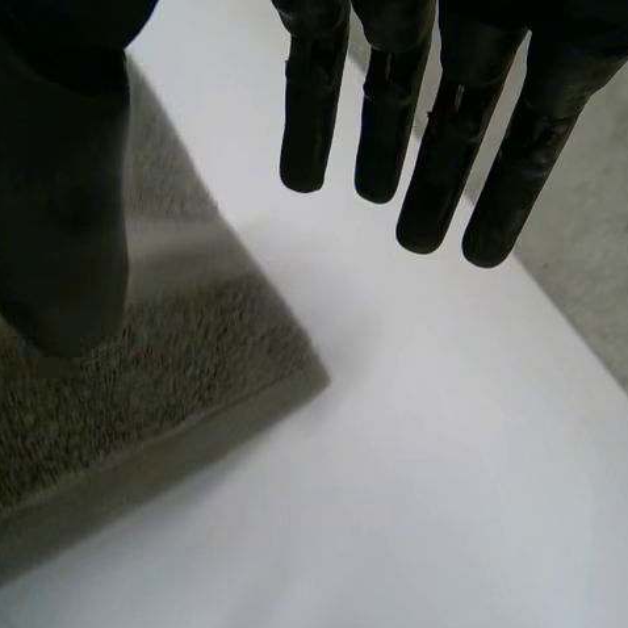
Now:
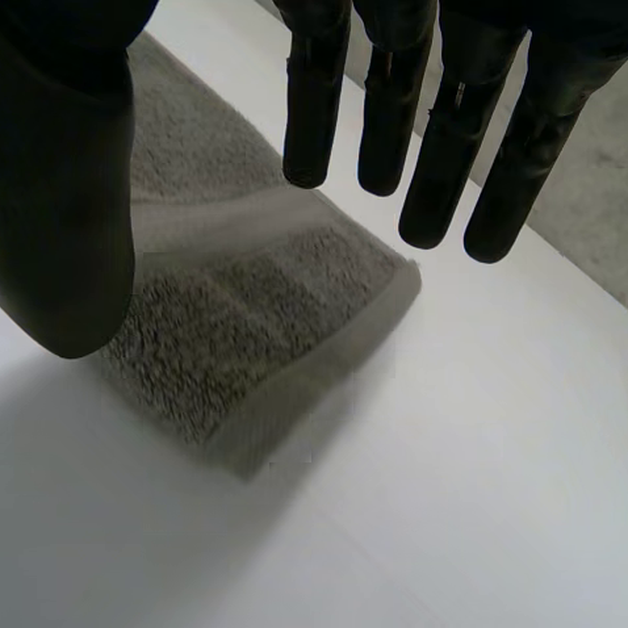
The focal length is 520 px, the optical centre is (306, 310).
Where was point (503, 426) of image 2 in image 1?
[410, 570]
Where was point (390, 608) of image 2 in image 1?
out of view
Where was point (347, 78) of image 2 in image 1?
hidden
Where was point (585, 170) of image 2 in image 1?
[611, 234]
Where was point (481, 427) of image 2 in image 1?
[376, 574]
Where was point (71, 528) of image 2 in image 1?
out of view
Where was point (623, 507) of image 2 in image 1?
out of view
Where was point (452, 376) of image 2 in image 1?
[360, 495]
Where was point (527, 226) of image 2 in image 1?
[535, 283]
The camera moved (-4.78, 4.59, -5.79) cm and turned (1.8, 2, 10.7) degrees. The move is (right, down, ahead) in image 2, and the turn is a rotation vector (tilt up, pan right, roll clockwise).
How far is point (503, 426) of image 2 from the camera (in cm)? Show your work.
In image 1: (410, 570)
Lens distortion: small
Corrected for the turn = (410, 570) rotated by (-1.8, -2, -10.7) degrees = (441, 566)
Shift in y = 566 − 426 = 140 px
Pixels from centre = 566 − 310 = 256 px
Depth = (focal length × move down − pixels from centre × move ahead) ÷ shift = (520 × 4.59 − 256 × (-5.79)) ÷ 140 = (2386.8 − (-1482.24)) ÷ 140 = 3869.04 ÷ 140 = 27.6 cm
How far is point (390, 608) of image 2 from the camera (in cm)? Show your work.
In image 1: out of view, so can't triangulate
Estimated depth ≈ 16.7 cm
